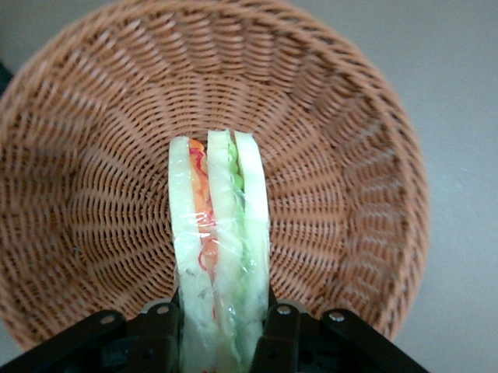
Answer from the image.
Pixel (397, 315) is 6 cm above the tabletop.
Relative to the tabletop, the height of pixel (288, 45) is 5 cm.
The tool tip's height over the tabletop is 9 cm.
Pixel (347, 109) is 4 cm above the tabletop.
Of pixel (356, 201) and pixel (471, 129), pixel (356, 201) is higher.
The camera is 24 cm above the tabletop.
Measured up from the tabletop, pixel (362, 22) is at 0 cm.
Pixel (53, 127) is 3 cm above the tabletop.
